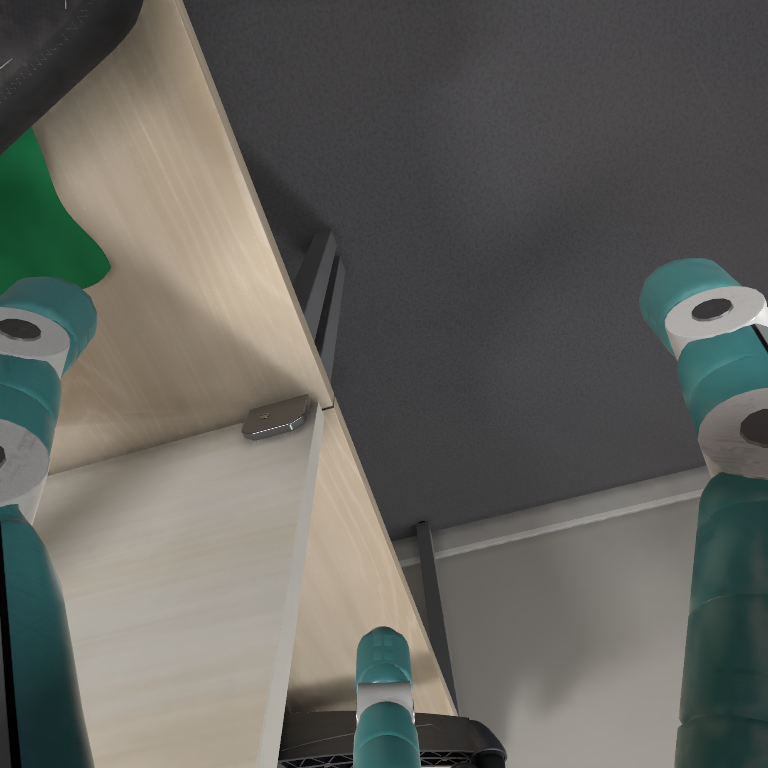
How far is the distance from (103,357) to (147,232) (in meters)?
0.129

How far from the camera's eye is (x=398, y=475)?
146.8 cm

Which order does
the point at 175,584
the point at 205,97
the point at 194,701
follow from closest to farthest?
the point at 194,701 → the point at 175,584 → the point at 205,97

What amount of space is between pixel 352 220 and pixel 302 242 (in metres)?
0.127

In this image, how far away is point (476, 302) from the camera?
123.1 centimetres

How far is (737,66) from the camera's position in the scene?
3.340 feet

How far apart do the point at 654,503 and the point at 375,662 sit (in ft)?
4.972

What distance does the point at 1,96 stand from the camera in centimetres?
29.5

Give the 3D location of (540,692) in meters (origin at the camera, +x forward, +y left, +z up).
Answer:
(1.092, -0.344, -0.679)

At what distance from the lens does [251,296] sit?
437 millimetres

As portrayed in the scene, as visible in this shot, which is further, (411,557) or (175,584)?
(411,557)

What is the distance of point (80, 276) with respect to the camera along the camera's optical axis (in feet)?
1.386

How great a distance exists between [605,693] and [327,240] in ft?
3.666

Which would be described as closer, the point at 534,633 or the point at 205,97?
the point at 205,97

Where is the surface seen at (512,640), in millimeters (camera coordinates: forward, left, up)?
(1211, -313, -626)

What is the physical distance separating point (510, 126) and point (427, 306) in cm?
42.8

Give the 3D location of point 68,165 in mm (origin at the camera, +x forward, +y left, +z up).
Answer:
(384, 244, 169)

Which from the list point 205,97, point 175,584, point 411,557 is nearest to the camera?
point 175,584

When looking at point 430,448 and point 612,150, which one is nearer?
point 612,150

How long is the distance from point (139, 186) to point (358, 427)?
40.90 inches

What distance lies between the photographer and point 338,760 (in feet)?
2.092

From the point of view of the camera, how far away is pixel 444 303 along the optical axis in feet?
4.032

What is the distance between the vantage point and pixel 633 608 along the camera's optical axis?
1.194m
